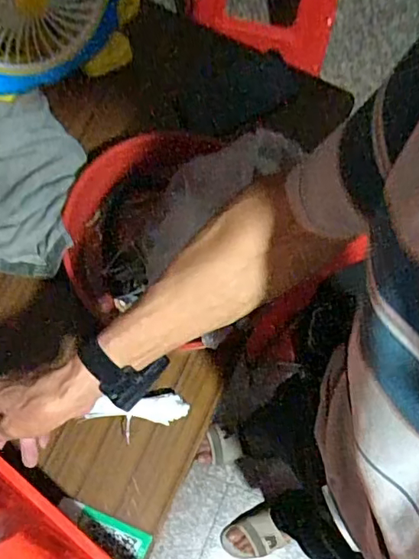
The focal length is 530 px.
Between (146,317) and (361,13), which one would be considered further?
(361,13)

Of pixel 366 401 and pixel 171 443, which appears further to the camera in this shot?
pixel 171 443

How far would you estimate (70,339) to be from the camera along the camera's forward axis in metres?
0.66

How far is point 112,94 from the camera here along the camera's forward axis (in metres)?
0.81

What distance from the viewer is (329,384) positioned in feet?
1.58

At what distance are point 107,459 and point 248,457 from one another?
29.96 inches

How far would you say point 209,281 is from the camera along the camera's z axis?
0.43 metres

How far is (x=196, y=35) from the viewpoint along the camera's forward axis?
852 mm

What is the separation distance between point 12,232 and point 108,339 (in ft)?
0.96

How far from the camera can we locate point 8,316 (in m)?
0.66

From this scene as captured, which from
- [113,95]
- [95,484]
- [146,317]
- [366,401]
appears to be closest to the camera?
[366,401]

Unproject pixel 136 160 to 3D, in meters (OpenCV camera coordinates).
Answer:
(-0.090, -0.136, 0.694)

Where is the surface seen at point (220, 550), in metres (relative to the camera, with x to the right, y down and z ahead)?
(0.029, 0.690, 1.247)

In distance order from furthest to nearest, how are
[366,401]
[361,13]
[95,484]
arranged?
[361,13] > [95,484] > [366,401]

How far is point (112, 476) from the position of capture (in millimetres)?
613

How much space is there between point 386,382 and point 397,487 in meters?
0.07

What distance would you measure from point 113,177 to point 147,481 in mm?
377

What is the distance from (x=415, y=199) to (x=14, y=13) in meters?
0.56

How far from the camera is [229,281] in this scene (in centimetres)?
42.7

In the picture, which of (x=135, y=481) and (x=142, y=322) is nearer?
(x=142, y=322)

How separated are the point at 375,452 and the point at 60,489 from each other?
42.0 centimetres

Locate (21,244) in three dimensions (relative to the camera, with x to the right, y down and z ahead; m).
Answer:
(-0.230, -0.036, 0.671)

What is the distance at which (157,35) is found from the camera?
2.638ft
